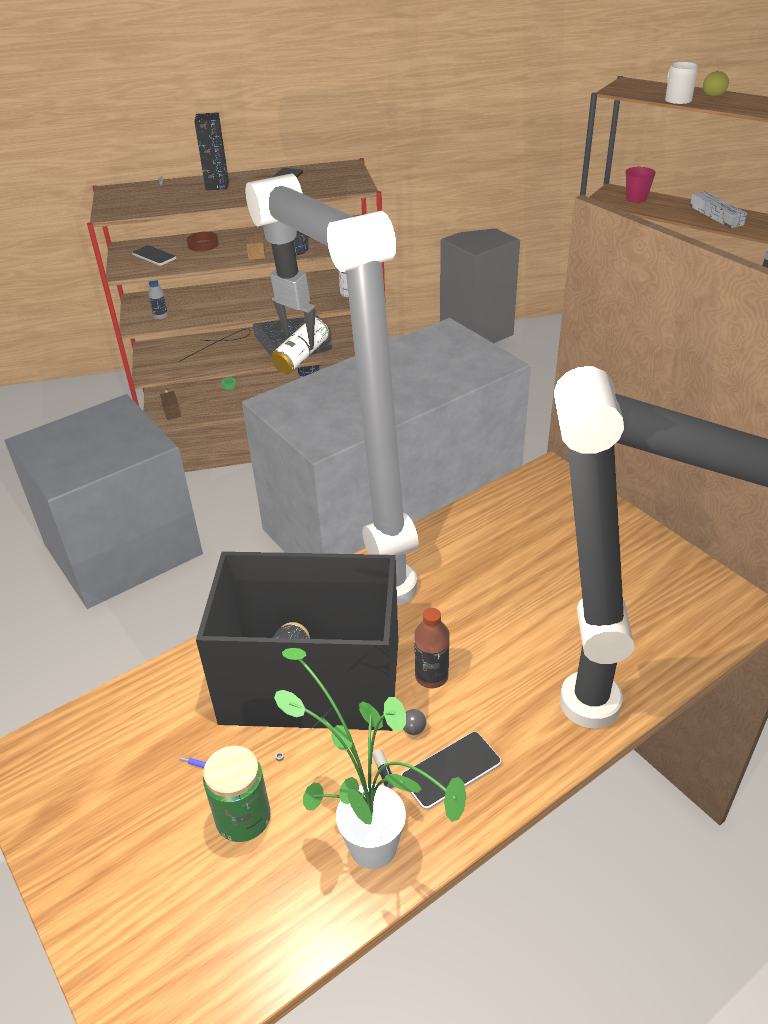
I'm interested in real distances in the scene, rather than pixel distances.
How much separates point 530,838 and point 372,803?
1.020 meters

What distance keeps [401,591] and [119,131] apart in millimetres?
2368

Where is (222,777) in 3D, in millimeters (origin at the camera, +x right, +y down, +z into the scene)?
(-234, 384, 1282)

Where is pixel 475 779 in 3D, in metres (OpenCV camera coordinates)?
(0.146, 0.427, 1.415)

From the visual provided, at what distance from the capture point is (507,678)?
61.95 inches

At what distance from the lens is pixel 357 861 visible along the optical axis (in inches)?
51.56

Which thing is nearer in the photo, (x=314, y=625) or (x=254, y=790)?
(x=254, y=790)

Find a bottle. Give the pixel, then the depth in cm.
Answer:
(431, 650), 149.6 cm

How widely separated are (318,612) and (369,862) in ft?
1.512

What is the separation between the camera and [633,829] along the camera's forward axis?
213.9cm

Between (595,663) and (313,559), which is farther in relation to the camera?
(313,559)

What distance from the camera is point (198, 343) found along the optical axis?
10.480 feet

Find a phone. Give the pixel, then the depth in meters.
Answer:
(450, 764), 1.435 meters

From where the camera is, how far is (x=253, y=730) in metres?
1.508

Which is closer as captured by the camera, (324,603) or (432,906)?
(324,603)

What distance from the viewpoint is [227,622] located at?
1540mm

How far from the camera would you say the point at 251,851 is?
4.402 feet

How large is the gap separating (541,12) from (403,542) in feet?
8.276

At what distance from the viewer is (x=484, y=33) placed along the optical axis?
10.617 ft
